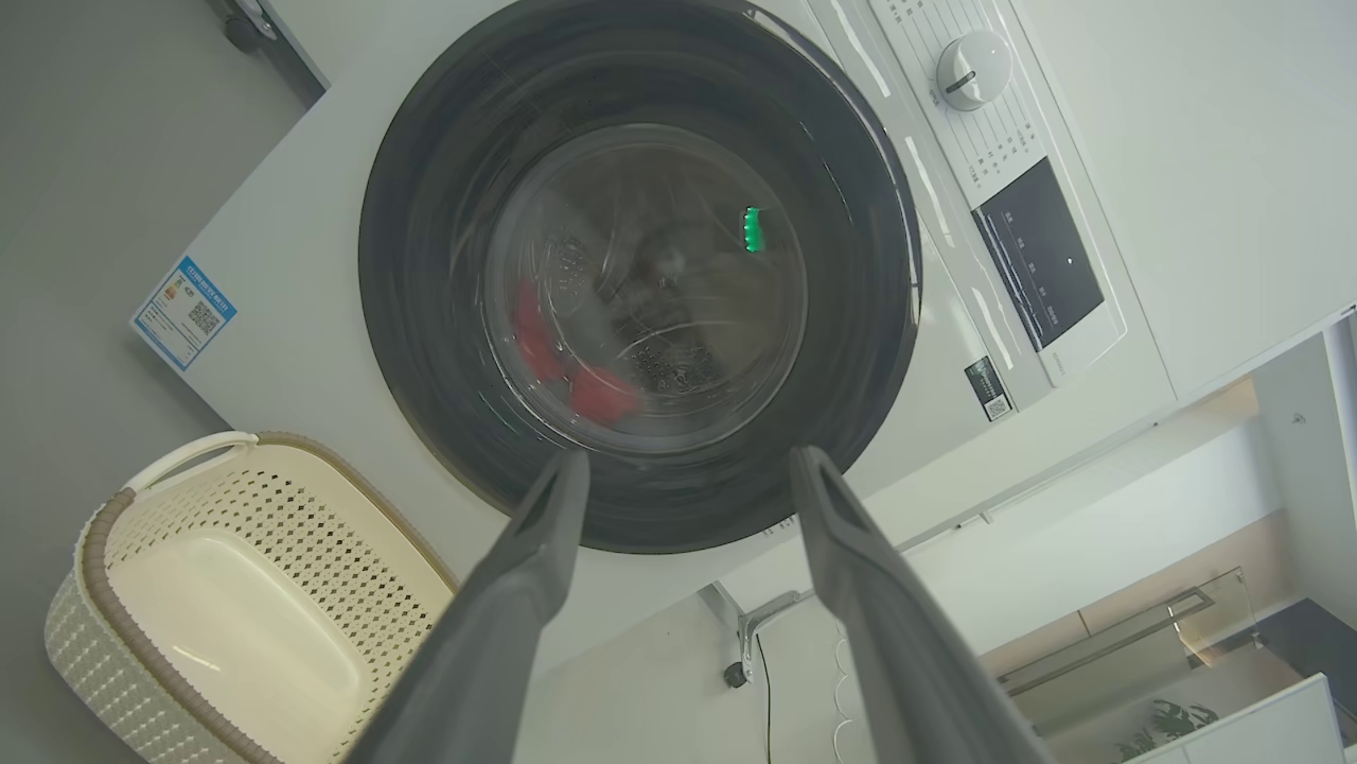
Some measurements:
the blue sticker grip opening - 6.5 centimeters
